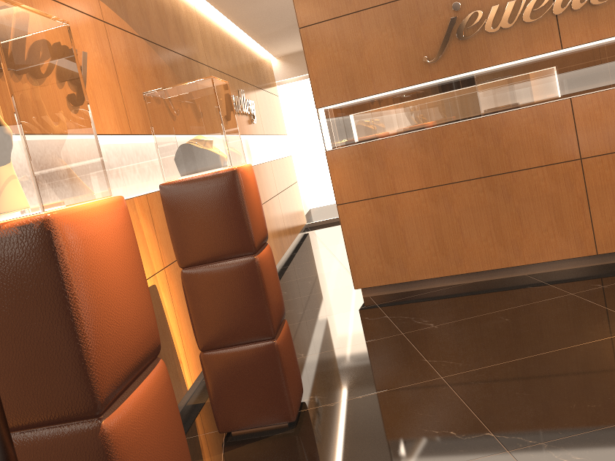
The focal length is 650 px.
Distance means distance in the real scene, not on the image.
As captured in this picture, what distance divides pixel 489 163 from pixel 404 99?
3.05 ft

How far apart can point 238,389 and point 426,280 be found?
289 centimetres

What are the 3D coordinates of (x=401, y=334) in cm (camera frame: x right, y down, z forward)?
(70, 78, 490)

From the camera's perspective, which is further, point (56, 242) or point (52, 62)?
point (52, 62)

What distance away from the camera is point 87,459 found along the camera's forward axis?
1.49m

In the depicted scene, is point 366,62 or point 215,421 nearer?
point 215,421

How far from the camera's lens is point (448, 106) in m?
5.70

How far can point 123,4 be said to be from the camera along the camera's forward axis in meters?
4.59

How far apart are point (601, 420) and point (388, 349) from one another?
69.8 inches

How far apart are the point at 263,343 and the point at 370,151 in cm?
283

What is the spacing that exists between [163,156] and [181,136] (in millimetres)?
151

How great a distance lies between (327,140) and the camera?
6.04m

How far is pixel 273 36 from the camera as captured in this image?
997cm

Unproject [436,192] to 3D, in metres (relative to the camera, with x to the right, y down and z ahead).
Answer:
(1.16, -0.34, 5.86)

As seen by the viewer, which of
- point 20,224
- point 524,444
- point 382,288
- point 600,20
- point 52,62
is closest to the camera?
point 20,224

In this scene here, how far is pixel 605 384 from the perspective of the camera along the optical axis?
3.39 metres

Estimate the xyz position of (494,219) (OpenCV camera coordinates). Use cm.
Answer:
(165, -10, 576)

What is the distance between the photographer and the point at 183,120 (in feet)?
11.4

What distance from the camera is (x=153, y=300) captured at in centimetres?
405

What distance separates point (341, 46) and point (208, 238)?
3002mm

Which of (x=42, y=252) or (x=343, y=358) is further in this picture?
(x=343, y=358)

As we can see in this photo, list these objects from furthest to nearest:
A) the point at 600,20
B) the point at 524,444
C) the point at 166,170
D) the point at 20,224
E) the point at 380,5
the point at 380,5
the point at 600,20
the point at 166,170
the point at 524,444
the point at 20,224

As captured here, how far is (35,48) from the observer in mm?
1559
